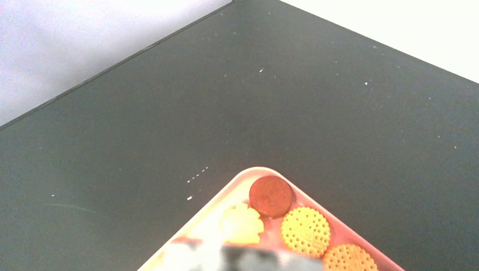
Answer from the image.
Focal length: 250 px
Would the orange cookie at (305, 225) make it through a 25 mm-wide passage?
No.

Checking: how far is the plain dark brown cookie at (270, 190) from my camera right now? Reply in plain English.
Roughly 253 mm.

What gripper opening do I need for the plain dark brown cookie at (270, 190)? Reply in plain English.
44 mm

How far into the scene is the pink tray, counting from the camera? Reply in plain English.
It's 249 mm away.

